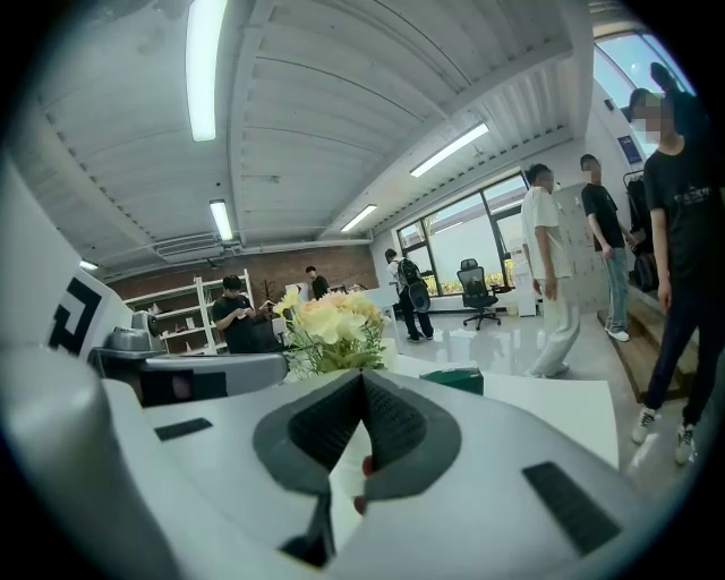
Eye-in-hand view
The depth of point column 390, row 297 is 88.0in.
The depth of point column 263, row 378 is 4.4in.
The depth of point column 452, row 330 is 103.6in.
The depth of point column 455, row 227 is 135.6in.
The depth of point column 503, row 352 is 59.2in.
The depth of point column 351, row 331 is 7.8in.
